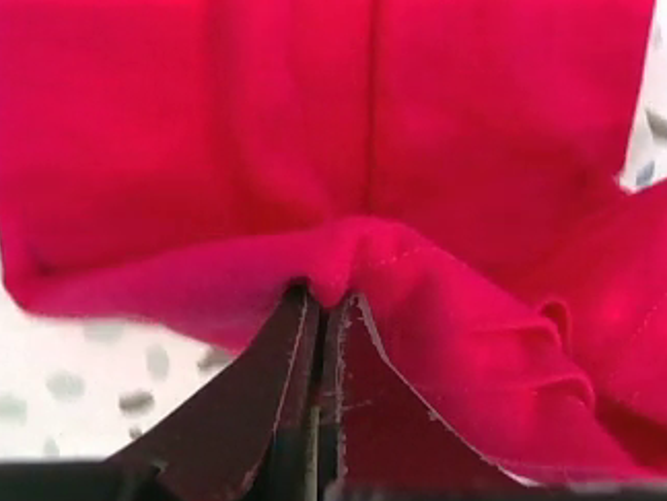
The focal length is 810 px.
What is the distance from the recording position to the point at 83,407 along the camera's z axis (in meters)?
0.251

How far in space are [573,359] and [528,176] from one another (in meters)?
0.123

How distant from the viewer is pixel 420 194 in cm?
26.9

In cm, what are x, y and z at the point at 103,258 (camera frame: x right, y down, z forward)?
(-6.5, 0.2, 23.1)

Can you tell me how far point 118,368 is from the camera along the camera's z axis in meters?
0.252

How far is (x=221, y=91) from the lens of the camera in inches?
8.98

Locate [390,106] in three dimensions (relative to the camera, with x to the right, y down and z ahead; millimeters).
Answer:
(18, -46, 253)

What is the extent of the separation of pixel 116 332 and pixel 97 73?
0.079 m

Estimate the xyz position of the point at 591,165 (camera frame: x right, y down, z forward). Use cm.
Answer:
(9.7, -3.2, 29.4)

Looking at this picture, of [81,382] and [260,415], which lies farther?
[81,382]

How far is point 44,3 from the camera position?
0.203 meters

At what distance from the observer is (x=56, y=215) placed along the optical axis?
0.224m

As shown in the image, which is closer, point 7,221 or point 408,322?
point 408,322

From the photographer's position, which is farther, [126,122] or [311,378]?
[126,122]

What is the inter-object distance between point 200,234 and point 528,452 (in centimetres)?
12.4

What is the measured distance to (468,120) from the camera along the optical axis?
267 millimetres

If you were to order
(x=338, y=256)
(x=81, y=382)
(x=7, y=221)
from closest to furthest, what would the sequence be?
1. (x=338, y=256)
2. (x=7, y=221)
3. (x=81, y=382)

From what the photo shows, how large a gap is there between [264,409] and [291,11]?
163mm

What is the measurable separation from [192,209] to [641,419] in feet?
0.440

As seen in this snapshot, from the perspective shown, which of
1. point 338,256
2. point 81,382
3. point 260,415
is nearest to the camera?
point 260,415

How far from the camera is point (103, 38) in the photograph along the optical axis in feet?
0.695

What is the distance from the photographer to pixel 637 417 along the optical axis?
0.565 ft

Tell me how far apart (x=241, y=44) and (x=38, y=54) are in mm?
54
